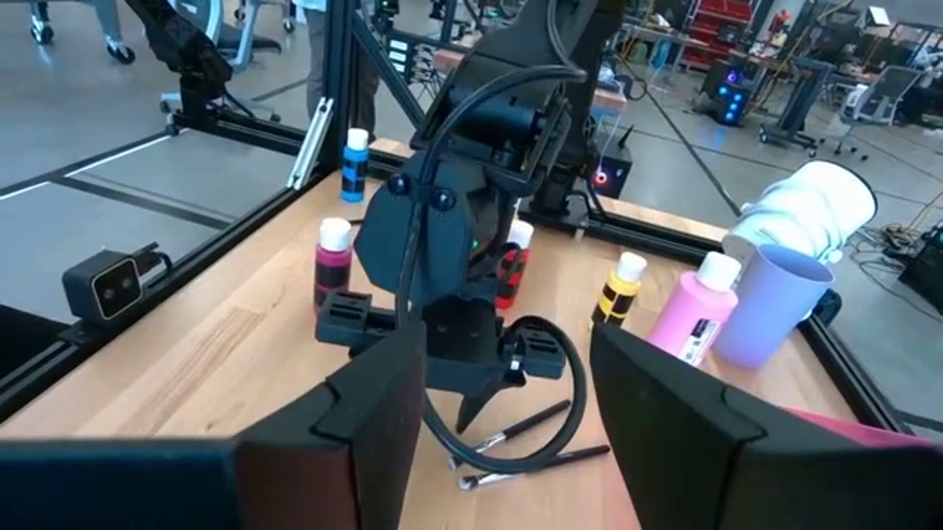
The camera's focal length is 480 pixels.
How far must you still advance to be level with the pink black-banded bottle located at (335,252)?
31.9 centimeters

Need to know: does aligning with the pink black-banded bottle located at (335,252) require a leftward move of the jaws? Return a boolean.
True

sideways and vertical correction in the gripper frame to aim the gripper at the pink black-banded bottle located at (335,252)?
Left: 13.4 centimeters, down: 9.2 centimeters

